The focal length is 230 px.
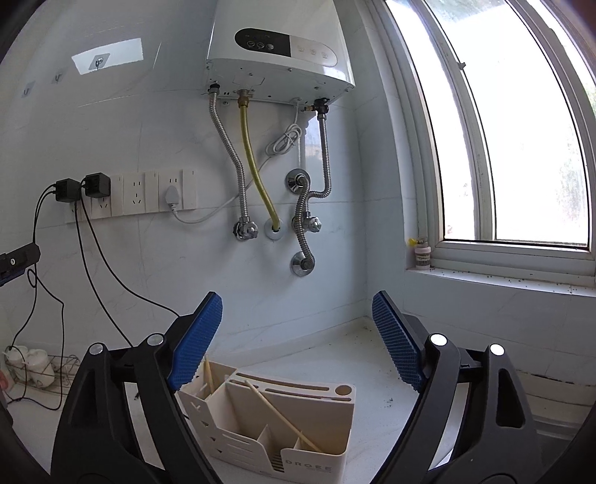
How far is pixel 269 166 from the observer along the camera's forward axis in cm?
52.9

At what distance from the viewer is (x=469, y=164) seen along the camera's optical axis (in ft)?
1.416

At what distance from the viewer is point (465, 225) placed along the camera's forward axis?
464 millimetres

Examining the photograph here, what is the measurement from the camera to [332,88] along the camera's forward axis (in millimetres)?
455

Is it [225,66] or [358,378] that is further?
[358,378]

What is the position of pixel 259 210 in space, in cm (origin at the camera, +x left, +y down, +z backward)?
(8.5, -5.7, -52.1)

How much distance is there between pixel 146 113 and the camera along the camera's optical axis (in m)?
0.391

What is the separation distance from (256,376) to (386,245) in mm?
483

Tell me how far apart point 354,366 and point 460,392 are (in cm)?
27.1

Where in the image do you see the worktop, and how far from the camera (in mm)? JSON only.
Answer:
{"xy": [335, 357], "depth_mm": 523}

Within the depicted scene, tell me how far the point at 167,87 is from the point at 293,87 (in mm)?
311

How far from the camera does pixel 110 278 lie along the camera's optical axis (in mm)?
377

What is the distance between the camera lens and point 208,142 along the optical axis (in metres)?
0.462

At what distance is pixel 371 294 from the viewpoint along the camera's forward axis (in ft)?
2.176

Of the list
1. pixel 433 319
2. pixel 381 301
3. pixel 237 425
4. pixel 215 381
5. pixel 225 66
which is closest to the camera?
pixel 381 301

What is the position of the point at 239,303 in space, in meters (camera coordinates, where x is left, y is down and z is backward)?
(0.134, 0.161, -0.512)

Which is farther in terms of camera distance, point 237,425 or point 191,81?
point 191,81

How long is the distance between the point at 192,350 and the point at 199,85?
0.585 m
